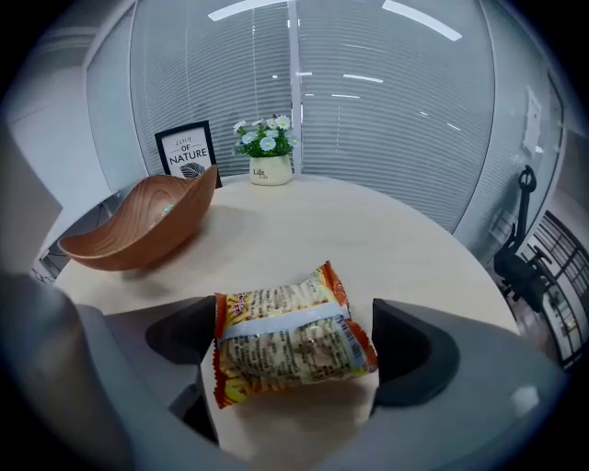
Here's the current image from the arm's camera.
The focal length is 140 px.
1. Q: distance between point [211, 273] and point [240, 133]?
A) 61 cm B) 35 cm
B)
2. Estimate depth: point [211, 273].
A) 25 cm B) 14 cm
B)
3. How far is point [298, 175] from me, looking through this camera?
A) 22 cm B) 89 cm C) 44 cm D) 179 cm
C)
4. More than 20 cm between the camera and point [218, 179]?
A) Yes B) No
A)
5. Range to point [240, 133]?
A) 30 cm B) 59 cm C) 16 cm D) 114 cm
A)
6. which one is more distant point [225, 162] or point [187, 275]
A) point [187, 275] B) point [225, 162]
B)
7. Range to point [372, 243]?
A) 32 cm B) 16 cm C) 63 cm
B)
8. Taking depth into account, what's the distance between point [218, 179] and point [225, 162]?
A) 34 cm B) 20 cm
A)
